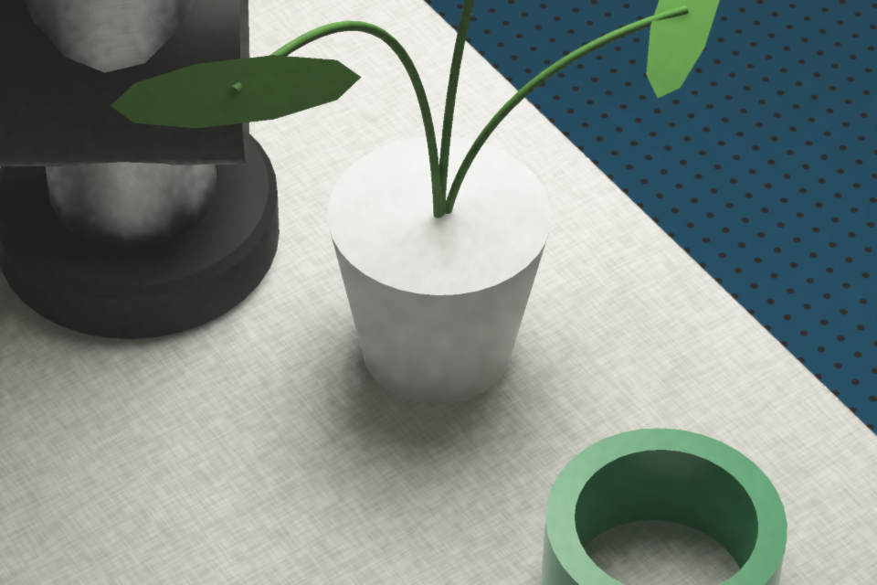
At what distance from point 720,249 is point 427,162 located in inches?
44.52

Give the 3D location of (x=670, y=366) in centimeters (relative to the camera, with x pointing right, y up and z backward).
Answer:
(10.7, -3.4, -121.3)

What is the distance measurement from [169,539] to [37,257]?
0.507 feet

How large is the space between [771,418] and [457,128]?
0.771ft

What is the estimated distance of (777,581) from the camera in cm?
109.0

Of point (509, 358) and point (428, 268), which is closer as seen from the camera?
point (428, 268)

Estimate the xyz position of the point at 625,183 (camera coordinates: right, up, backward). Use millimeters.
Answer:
(165, 97, -2333)

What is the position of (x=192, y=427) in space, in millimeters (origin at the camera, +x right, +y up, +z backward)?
(-110, -60, -1184)

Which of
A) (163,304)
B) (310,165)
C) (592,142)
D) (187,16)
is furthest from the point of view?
(592,142)

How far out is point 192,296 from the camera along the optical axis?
3.951 feet

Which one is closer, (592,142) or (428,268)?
(428,268)

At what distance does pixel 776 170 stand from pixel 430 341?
1.24 m

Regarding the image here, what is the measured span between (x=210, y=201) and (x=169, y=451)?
0.411ft

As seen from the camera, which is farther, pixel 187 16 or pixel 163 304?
pixel 163 304

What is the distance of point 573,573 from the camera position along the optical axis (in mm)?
1071

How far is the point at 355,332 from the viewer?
1224 millimetres

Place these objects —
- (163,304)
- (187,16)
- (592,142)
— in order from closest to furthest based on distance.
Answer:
(187,16) → (163,304) → (592,142)

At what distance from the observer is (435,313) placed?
3.714 feet

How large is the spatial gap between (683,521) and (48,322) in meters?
0.31

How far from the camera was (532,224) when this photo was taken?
1150 millimetres

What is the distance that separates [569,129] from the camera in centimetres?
237.9

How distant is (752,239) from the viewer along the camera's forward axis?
7.507 ft

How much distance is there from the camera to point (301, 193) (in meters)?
1.29
